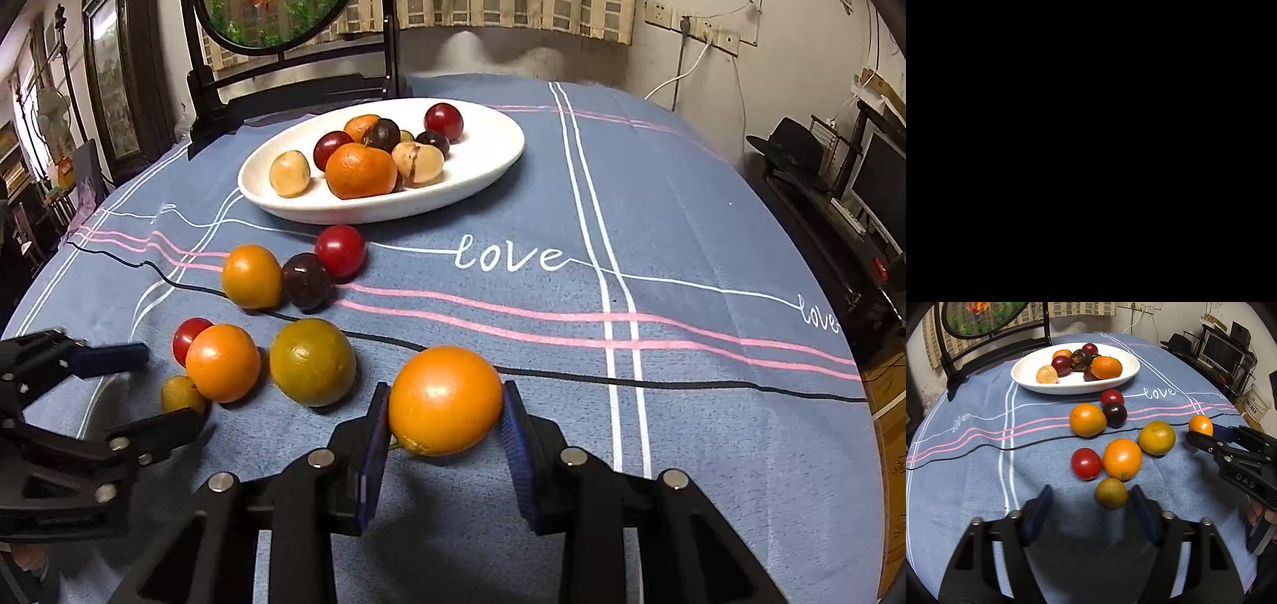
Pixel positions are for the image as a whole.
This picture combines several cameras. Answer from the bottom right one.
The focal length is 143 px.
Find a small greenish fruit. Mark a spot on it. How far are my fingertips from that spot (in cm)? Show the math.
Where the fingertips would meet: pixel (1090, 486), depth ≈ 13.1 cm
Small greenish fruit: pixel (1111, 493), depth ≈ 10.9 cm
Forward = object depth − fingertip depth = 10.9 − 13.1 = -2.2 cm
Right of the fingertips ≈ 1.6 cm
Down from the fingertips ≈ 0.1 cm
Straight-line distance = √(forward² + right² + down²) = √((-2.2)² + 1.6² + 0.1²) = 2.7 cm
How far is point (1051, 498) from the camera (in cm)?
10.3
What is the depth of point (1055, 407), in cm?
19.5
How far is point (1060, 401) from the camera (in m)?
0.20
